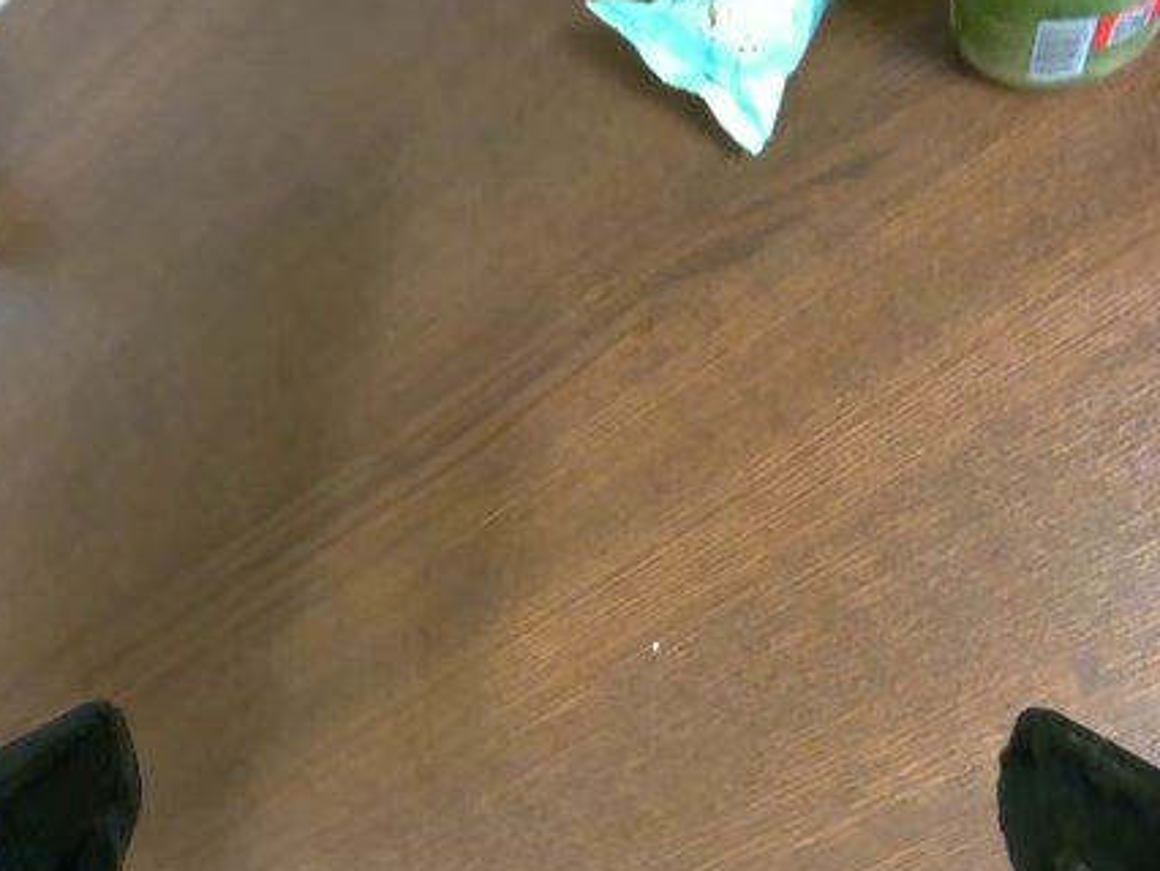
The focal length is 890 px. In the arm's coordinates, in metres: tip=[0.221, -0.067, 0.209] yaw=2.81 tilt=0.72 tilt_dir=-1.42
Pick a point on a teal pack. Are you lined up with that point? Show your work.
Teal pack: pixel (720, 36)
Where the gripper would land, going straight down: (810, 655)
Offset right in the picture ~ -0.016 m
Offset up in the picture ~ 0.206 m
Picture right, in the arm's axes = (cos(yaw), sin(yaw)) = (cos(2.81), sin(2.81)) = (-0.946, 0.326)
Picture up, in the arm's axes = (-sin(yaw), cos(yaw)) = (-0.326, -0.946)
Move = offset right * picture right + offset up * picture up = -0.016 * (-0.946, 0.326) + 0.206 * (-0.326, -0.946) = (-0.052, -0.200) m
Goal = tip + move = (0.221, -0.067) + (-0.052, -0.200) = (0.169, -0.267) m
Length of the move = sqrt((-0.052)**2 + (-0.200)**2) = 0.207 m
Lined up (within 0.02 m)? 0.207 >= 0.02, so no
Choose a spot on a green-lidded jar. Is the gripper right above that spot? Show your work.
Green-lidded jar: pixel (1066, 6)
Where the gripper would land, going straight down: (810, 655)
Offset right in the picture ~ 0.085 m
Offset up in the picture ~ 0.184 m
Picture right, in the arm's axes = (cos(yaw), sin(yaw)) = (cos(2.81), sin(2.81)) = (-0.946, 0.326)
Picture up, in the arm's axes = (-sin(yaw), cos(yaw)) = (-0.326, -0.946)
Move = offset right * picture right + offset up * picture up = 0.085 * (-0.946, 0.326) + 0.184 * (-0.326, -0.946) = (-0.140, -0.146) m
Goal = tip + move = (0.221, -0.067) + (-0.140, -0.146) = (0.081, -0.213) m
Length of the move = sqrt((-0.140)**2 + (-0.146)**2) = 0.202 m
Lined up (within 0.02 m)? 0.202 >= 0.02, so no
